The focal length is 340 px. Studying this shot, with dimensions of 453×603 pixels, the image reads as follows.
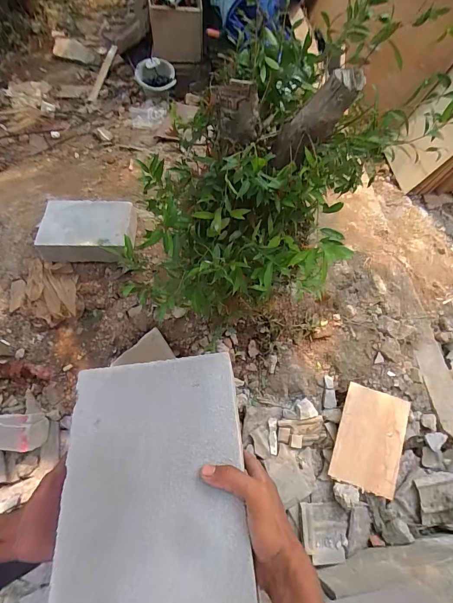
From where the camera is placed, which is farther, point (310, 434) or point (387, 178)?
point (387, 178)

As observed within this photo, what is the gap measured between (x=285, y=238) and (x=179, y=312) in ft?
2.094

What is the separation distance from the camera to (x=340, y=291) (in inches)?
56.06

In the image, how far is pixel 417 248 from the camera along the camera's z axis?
1690 mm

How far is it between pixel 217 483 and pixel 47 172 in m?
1.756

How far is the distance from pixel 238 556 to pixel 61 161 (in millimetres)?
1875

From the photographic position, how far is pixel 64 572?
33.5 centimetres

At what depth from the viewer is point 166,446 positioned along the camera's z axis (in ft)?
1.288

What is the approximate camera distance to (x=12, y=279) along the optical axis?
1.225 m

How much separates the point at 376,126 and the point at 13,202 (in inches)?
56.38

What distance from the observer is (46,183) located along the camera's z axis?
1612mm

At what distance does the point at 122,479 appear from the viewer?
1.245 feet

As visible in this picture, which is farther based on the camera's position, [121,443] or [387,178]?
[387,178]

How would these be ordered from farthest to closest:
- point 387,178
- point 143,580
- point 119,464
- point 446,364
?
1. point 387,178
2. point 446,364
3. point 119,464
4. point 143,580

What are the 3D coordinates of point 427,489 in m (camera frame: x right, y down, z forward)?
(0.725, 0.677, 1.226)

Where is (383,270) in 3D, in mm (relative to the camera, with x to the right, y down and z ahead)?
(705, -141, 1523)

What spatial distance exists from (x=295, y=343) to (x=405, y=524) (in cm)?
73.4

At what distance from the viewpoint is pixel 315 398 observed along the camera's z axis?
132.0 cm

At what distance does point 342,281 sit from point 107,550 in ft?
4.238

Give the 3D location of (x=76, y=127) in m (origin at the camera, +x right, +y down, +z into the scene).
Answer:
(-0.935, -1.089, 2.124)

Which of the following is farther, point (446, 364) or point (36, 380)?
point (446, 364)

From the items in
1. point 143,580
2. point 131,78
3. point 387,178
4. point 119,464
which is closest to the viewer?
point 143,580

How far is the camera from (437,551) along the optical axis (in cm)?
104.5
